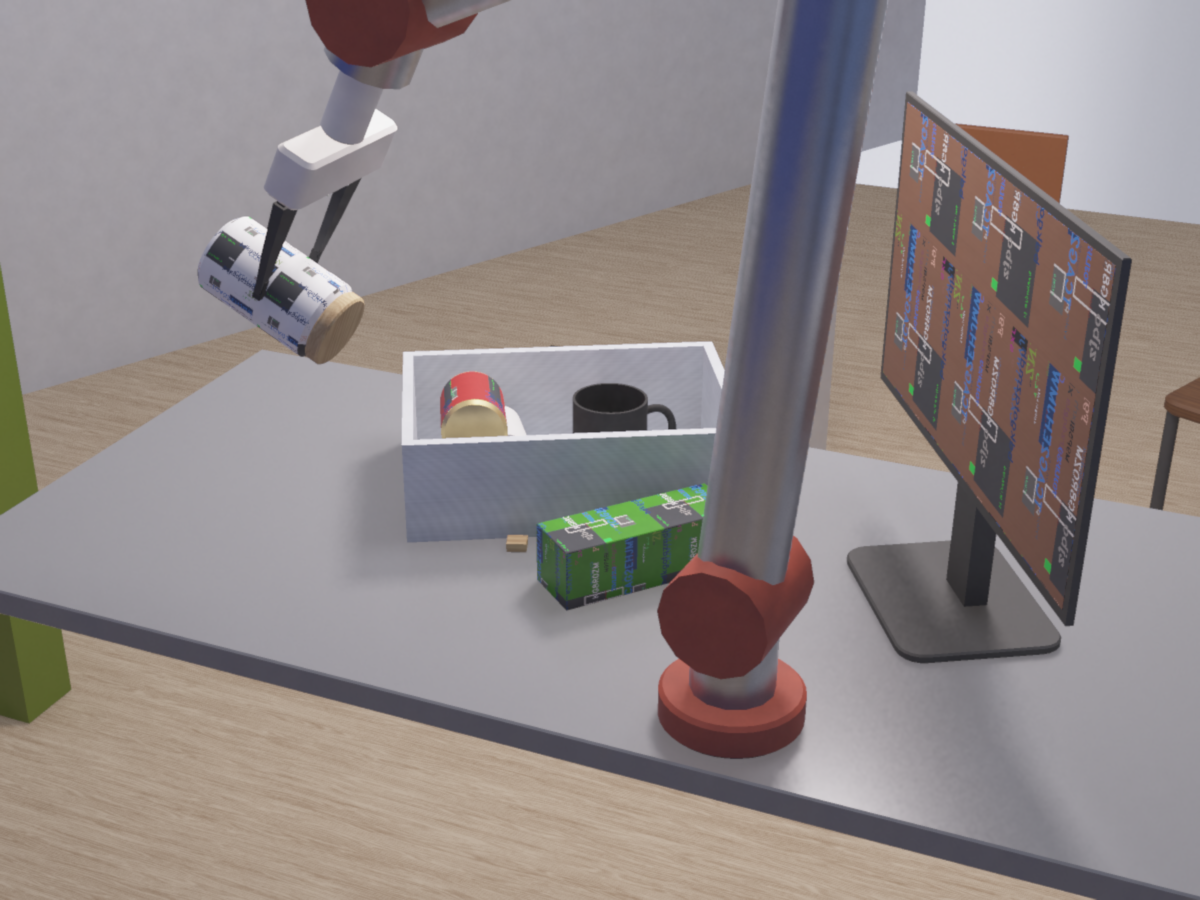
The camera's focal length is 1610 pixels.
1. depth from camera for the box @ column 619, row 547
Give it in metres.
1.65
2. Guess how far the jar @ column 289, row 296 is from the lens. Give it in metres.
1.50
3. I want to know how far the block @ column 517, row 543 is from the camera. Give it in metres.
1.76
